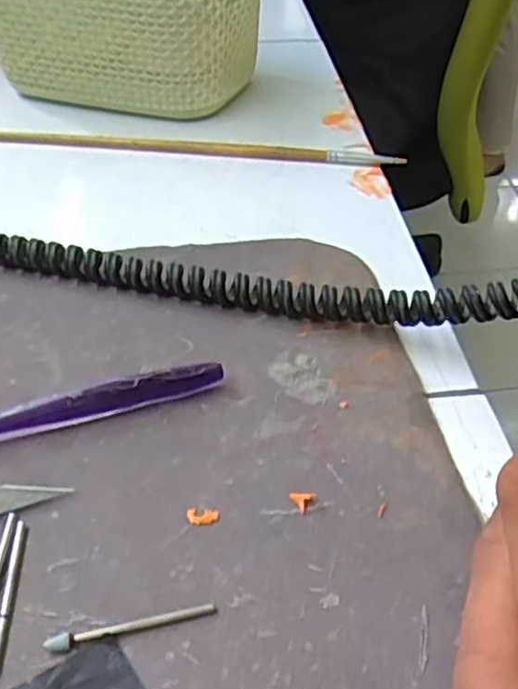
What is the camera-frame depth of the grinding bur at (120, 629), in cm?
18.1
